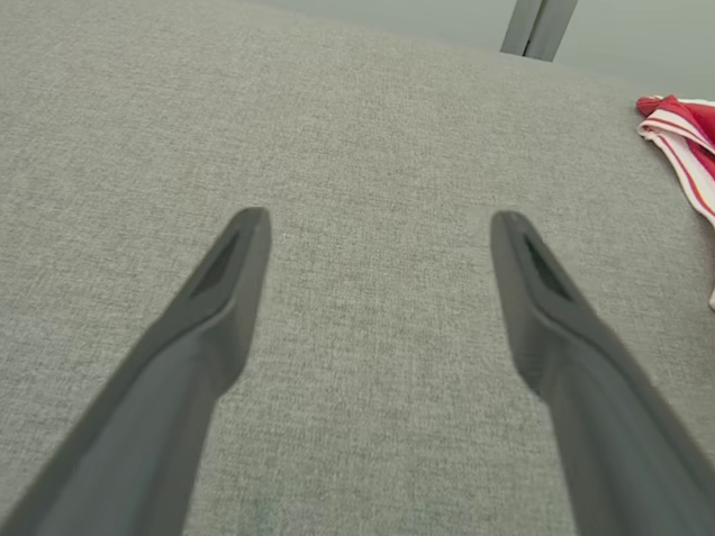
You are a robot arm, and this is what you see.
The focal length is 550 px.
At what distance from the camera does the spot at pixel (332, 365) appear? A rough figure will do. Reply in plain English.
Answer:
19 cm or so.
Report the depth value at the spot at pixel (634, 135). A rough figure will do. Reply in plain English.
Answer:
It's roughly 33 cm from the lens.
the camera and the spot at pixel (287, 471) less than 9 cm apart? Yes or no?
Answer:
no
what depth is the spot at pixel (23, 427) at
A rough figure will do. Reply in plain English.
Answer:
That's 17 cm.
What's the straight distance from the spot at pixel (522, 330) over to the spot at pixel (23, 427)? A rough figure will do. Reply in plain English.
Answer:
My estimate is 15 cm.
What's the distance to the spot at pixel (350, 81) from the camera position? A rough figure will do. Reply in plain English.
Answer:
It's roughly 32 cm from the lens.
